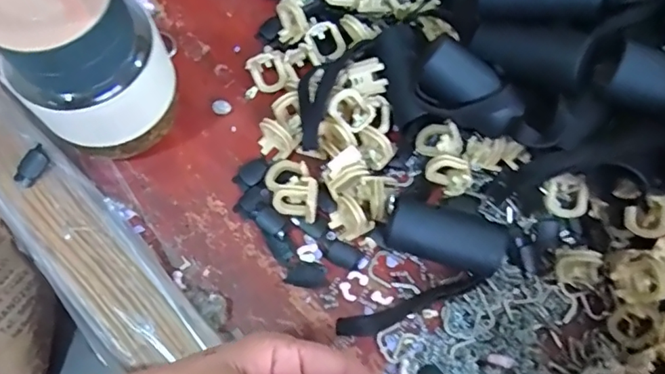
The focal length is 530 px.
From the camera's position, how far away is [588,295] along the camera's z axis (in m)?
0.298

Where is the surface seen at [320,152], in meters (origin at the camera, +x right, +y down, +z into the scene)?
(-0.007, -0.021, 0.319)

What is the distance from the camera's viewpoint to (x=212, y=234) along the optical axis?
1.016 ft

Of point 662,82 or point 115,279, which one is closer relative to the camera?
point 662,82

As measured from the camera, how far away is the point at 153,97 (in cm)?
28.3

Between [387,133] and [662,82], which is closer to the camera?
[662,82]

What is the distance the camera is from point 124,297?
28.2 centimetres

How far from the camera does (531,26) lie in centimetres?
29.4

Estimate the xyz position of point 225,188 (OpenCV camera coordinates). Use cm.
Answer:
(-6.5, 0.1, 31.8)

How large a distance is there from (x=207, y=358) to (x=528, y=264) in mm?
184

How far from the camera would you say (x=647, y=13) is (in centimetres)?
26.8

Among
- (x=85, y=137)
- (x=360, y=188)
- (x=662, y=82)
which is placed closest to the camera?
(x=662, y=82)

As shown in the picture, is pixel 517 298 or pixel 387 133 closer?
pixel 517 298

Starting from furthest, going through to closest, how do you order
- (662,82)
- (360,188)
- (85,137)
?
1. (360,188)
2. (85,137)
3. (662,82)

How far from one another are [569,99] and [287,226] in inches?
6.70

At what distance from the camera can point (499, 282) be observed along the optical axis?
30.1 centimetres

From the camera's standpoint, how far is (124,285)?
0.284m

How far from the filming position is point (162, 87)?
0.942 feet

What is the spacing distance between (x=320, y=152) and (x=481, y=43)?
0.111 m

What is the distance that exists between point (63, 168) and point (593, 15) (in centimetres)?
30.4

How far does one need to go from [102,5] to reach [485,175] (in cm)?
22.3

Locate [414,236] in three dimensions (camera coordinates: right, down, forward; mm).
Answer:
(43, 26, 278)

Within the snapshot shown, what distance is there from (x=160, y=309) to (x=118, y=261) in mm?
36
